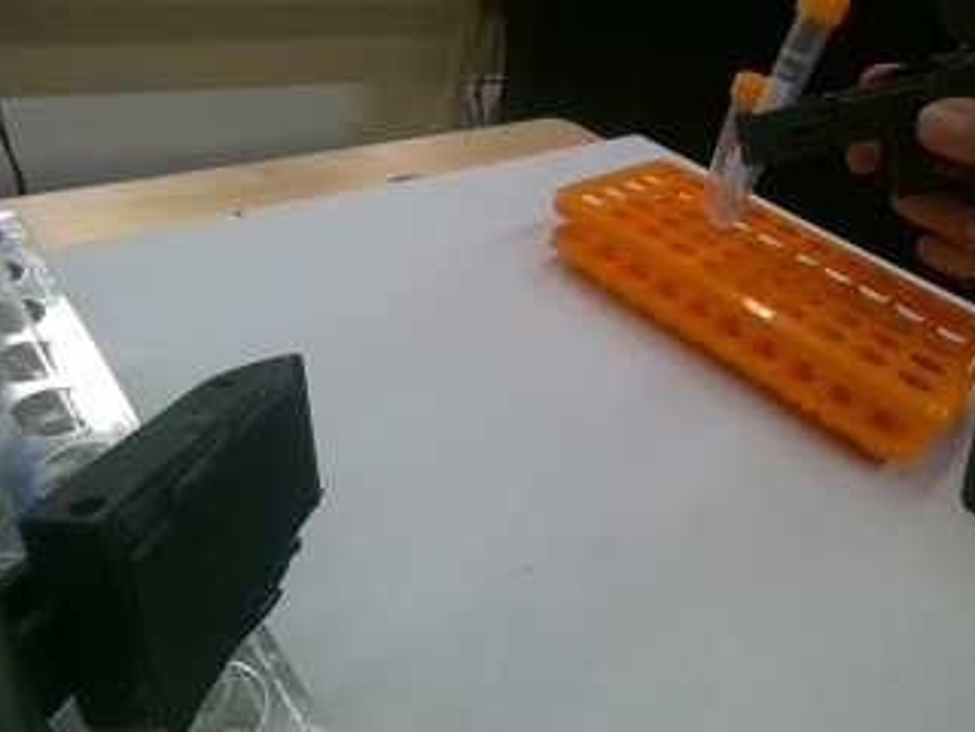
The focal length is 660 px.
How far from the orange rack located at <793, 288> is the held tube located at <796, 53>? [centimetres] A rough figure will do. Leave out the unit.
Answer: 12
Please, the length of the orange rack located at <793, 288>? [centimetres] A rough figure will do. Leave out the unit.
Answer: 24
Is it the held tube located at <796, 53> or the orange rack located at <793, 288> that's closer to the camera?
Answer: held tube
